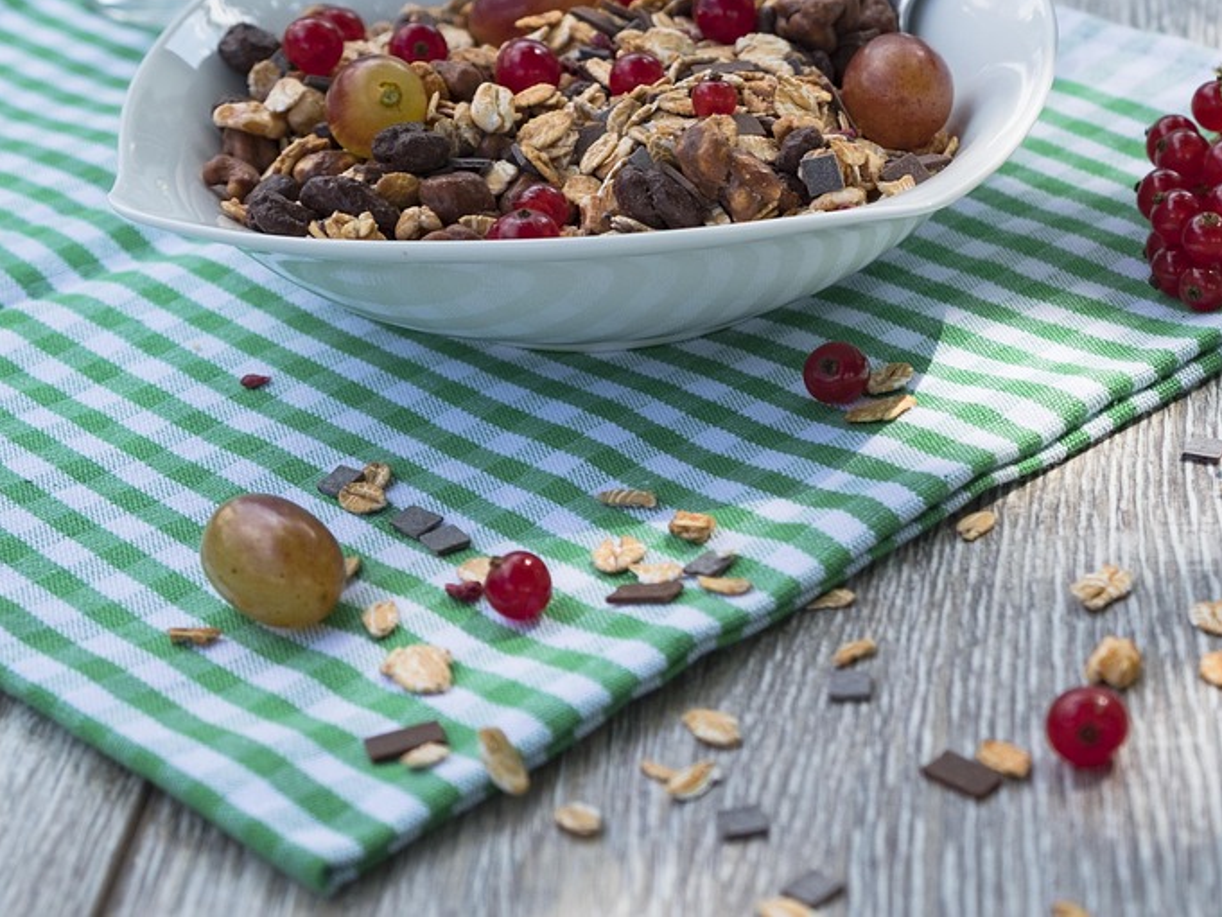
**what is distance of the green grape @ (273, 562) to the camera**
607 mm.

**I'd like the distance from the camera to the bowl rim.**
627 mm.

**Could you estimate how far the spot at (926, 528) is from the camera?**
632 mm.

**What distance separates the spot at (85, 72) from the camera?**
814 mm.

**How far does the camera sit from the spot at (110, 673)?**
601 mm.

**how far is the spot at (69, 652) from the bowl rim @ (576, 244) in real life**
107 mm.

**What's the distance from my viewpoint to the spot at (69, 652)?**
606 mm.

